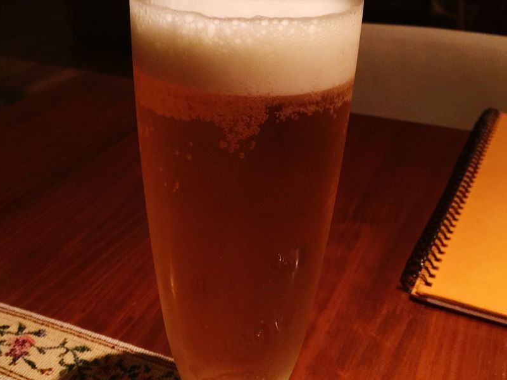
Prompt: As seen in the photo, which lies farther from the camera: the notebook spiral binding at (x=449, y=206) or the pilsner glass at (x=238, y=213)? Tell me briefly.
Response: Looks like the notebook spiral binding.

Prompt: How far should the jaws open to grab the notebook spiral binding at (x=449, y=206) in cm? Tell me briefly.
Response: Around 1.2 centimetres, I'd say.

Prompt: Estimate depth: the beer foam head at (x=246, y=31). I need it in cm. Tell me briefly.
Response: I'd estimate 30.1 centimetres.

